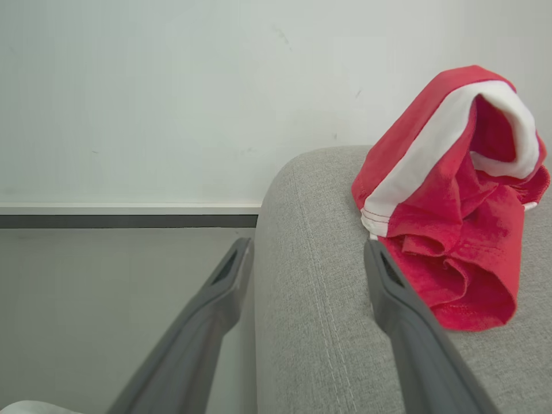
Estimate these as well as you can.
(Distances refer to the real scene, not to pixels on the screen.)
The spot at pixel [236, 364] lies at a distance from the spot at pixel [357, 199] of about 37.7 cm.
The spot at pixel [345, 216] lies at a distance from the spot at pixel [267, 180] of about 42.9 cm.
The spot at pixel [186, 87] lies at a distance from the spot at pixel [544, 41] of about 69.6 cm.
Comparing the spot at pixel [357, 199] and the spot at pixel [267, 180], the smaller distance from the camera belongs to the spot at pixel [357, 199].
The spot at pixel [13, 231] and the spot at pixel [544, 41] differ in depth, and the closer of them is the spot at pixel [544, 41].
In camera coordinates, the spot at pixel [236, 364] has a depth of 46.3 cm.
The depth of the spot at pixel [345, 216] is 24.6 cm.
